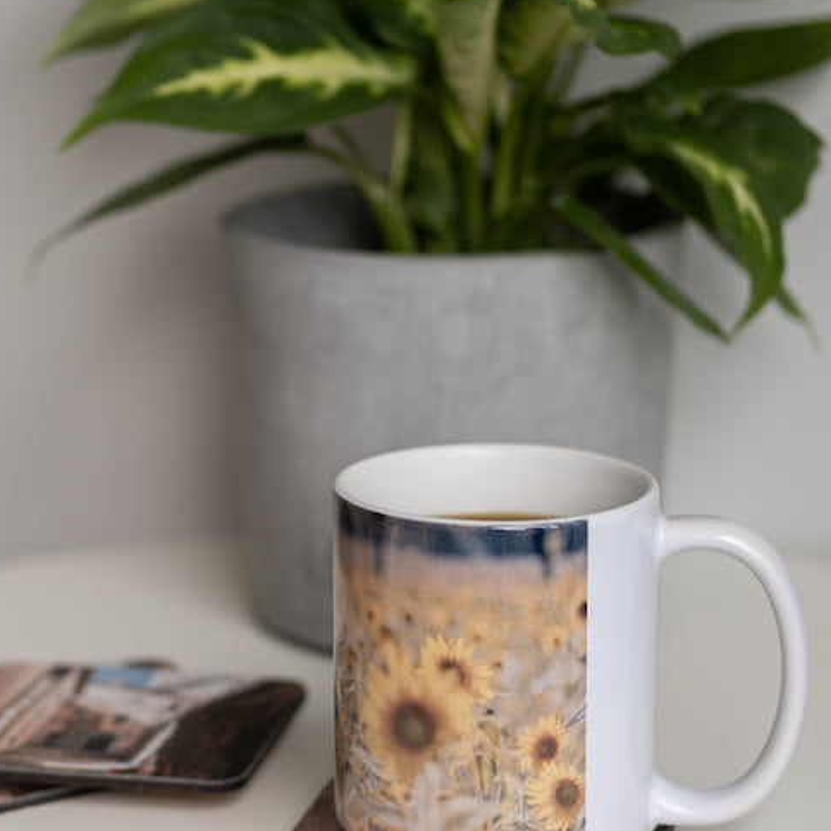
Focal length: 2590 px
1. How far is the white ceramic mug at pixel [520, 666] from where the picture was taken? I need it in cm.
63.7 cm.
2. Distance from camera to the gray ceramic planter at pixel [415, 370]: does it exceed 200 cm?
Nope.
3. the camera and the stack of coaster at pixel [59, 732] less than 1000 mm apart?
Yep.
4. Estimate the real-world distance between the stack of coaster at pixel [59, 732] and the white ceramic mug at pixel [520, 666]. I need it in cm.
16.6 cm.
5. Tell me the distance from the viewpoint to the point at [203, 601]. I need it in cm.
91.6 cm.
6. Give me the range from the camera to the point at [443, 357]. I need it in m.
0.800 m.
